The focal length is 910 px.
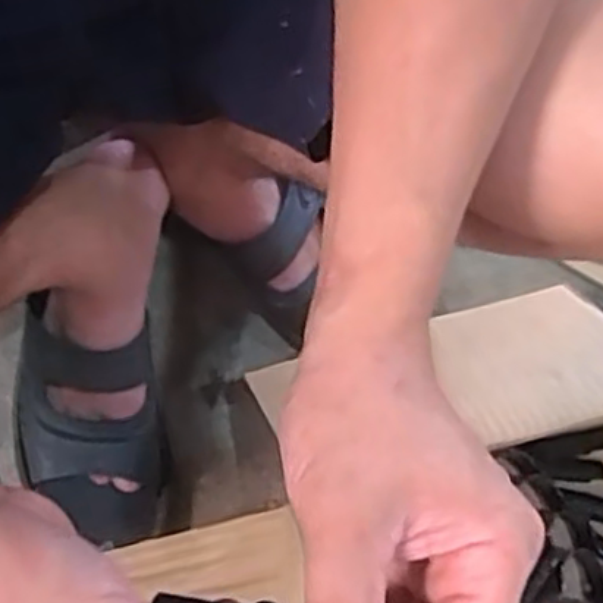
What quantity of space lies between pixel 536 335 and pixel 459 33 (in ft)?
1.18

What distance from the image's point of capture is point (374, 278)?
1.105 ft

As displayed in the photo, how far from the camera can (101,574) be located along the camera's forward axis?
29.1 centimetres

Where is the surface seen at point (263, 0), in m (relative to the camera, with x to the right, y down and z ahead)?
(-0.019, -0.151, 0.447)

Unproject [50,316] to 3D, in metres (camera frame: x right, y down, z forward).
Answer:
(-0.186, 0.011, 0.665)

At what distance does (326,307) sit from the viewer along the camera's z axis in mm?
343

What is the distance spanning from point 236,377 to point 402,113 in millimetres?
404

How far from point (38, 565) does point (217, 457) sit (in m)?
0.42

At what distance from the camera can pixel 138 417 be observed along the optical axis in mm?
667

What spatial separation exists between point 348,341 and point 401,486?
55 mm

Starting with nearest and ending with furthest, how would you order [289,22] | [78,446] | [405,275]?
[405,275] < [289,22] < [78,446]

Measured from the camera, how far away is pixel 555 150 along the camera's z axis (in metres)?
0.39

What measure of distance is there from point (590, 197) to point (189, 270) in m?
0.40

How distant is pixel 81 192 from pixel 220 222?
0.12 metres

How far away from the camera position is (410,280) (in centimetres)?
33.8

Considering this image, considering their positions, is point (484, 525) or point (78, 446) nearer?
point (484, 525)

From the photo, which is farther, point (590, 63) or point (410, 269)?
point (590, 63)

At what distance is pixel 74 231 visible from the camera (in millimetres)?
585

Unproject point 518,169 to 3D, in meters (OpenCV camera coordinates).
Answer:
(0.093, -0.058, 0.402)

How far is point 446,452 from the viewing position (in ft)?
1.02

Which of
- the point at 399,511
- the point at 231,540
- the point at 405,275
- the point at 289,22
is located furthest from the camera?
the point at 231,540

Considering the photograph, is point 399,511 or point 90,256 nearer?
point 399,511

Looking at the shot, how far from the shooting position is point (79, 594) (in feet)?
0.93
